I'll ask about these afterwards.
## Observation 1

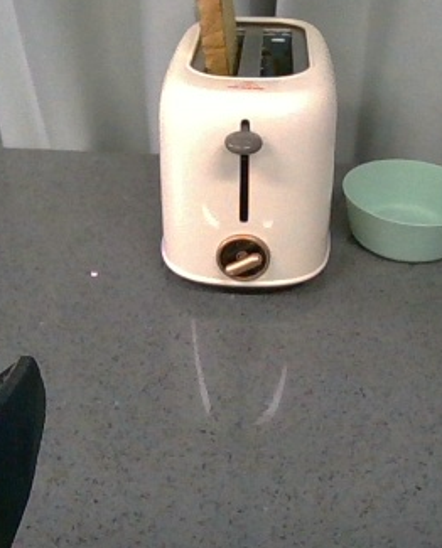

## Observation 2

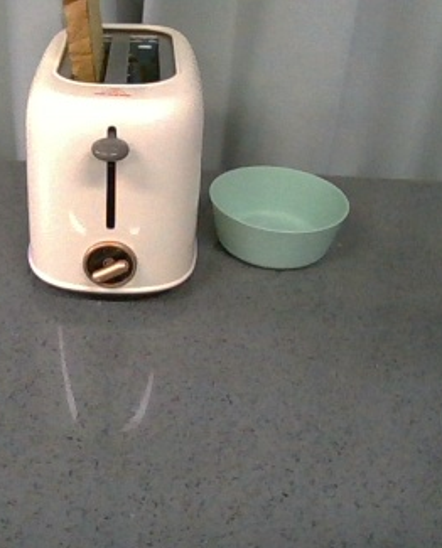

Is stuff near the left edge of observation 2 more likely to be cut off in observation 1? no
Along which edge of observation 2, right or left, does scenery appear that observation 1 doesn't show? right
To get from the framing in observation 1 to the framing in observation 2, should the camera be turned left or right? right
